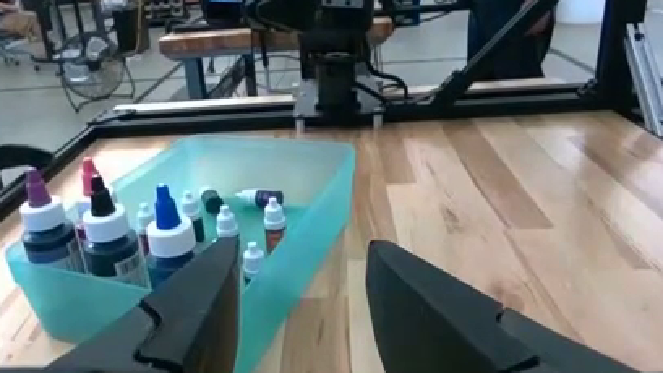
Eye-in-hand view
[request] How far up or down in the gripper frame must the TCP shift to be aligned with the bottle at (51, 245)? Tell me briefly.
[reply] Go 0.109m down.
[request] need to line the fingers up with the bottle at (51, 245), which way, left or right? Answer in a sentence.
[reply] Compared with the jaws, the bottle at (51, 245) is off to the left.
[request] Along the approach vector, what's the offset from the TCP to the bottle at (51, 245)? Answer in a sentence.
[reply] The fingertips would draw even with the bottle at (51, 245) after a forward move of 0.217m.
